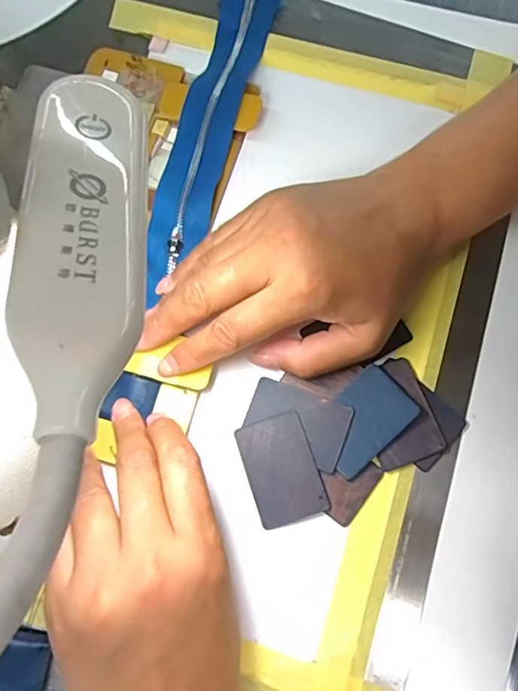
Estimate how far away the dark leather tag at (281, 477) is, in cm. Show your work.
Endpoints: (264, 420), (298, 522)
Real size ≈ 5.4 cm
Size in pixels = √((298 - 264)² + (522 - 420)²) = 108 px
Focal length ≈ 520 px
Distance from the camera = focal length × real size / size in pixels = 520 × 5.4 / 108 = 26.0 cm
